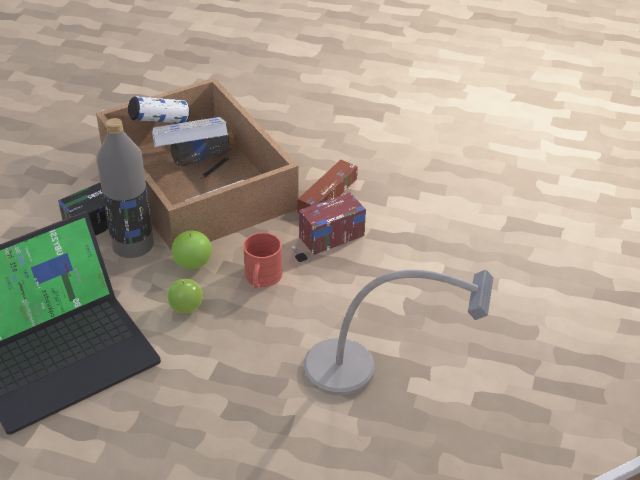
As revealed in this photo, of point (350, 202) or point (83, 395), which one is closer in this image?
point (83, 395)

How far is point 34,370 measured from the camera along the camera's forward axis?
5.846 ft

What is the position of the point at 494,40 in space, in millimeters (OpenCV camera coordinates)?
(486, -555, 2709)

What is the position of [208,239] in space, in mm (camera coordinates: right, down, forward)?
(-228, -1, 1994)

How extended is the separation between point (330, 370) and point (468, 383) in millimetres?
255

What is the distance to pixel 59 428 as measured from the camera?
5.577ft

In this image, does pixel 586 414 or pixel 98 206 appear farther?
pixel 98 206

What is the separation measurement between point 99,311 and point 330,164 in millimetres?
671

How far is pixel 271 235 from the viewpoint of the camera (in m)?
1.968

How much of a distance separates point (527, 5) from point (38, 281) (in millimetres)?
1715

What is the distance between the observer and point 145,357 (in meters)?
1.809

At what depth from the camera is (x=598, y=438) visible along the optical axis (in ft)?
5.572

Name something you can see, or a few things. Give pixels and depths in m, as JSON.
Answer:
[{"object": "box", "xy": [329, 185], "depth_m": 2.155}, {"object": "mug", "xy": [259, 266], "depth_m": 1.914}]

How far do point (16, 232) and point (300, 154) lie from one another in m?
0.669

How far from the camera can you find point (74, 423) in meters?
1.708

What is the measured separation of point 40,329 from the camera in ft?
6.096

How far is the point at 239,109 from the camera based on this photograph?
222.9cm
